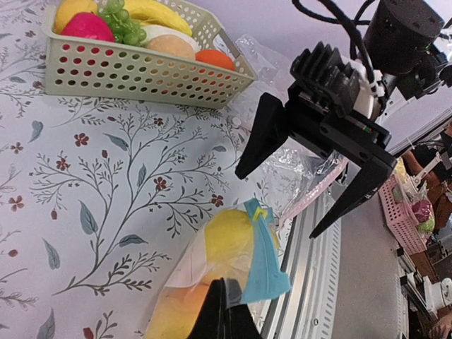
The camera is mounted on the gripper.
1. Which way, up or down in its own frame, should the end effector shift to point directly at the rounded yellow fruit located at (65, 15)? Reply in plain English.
It's up in the gripper's frame.
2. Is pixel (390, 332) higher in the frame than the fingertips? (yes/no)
No.
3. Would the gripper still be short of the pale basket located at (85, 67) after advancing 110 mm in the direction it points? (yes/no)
yes
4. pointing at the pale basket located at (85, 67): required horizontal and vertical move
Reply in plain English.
Go 141 mm left and 90 mm up.
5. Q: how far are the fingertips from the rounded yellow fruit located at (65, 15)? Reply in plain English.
Something like 333 mm.
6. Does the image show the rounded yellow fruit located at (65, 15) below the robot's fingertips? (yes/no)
No.
